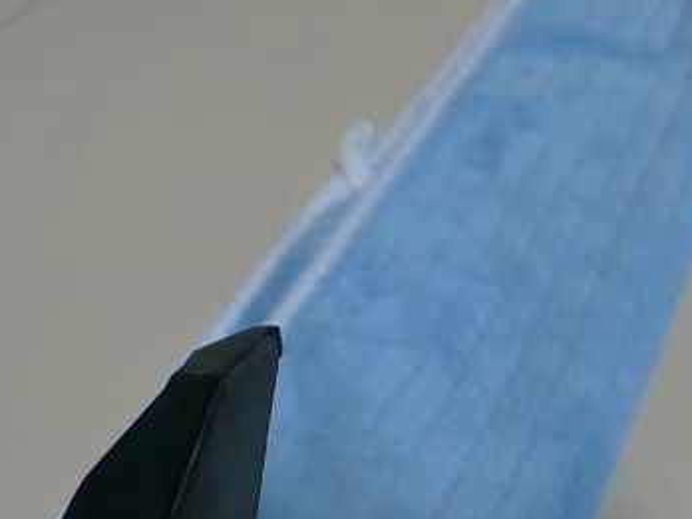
Please determine whether the spot at pixel <623, 209> is closer to the camera than the spot at pixel <295, 122>. True or false?
True.
Tell me which of the spot at pixel <72, 90> and the spot at pixel <18, 414> is more distant from the lens.
The spot at pixel <72, 90>.
From where the camera sits, does the spot at pixel <671, 309> lie nearer than the spot at pixel <172, 70>? True or false?
True.
Report the depth value at the spot at pixel <315, 78>. I need it in centimeters.
35.2 centimetres.
